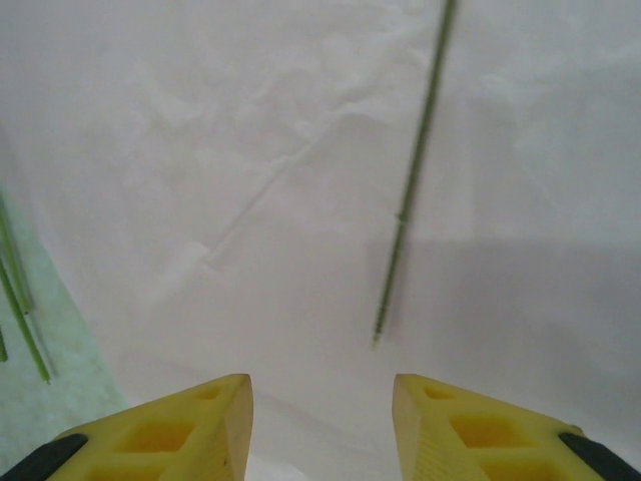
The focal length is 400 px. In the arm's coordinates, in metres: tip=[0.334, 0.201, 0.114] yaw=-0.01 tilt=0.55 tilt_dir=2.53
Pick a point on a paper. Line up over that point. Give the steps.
Paper: at (205, 154)
Going straight down, the gripper lands at: (421, 290)
Error right in the image ~ -0.125 m
Error up in the image ~ 0.067 m
Image right, in the arm's axes = (cos(yaw), sin(yaw)) = (cos(-0.01), sin(-0.01)) = (1.000, -0.010)
Image up, in the arm's axes = (-sin(yaw), cos(yaw)) = (0.010, 1.000)
Move = error right * image right + error up * image up = -0.125 * (1.000, -0.010) + 0.067 * (0.010, 1.000) = (-0.124, 0.068) m
Goal = tip + move = (0.334, 0.201) + (-0.124, 0.068) = (0.210, 0.269) m
Length of the move = sqrt((-0.124)**2 + 0.068**2) = 0.141 m
Lined up before the move (within 0.02 m)? 0.141 >= 0.02, so no
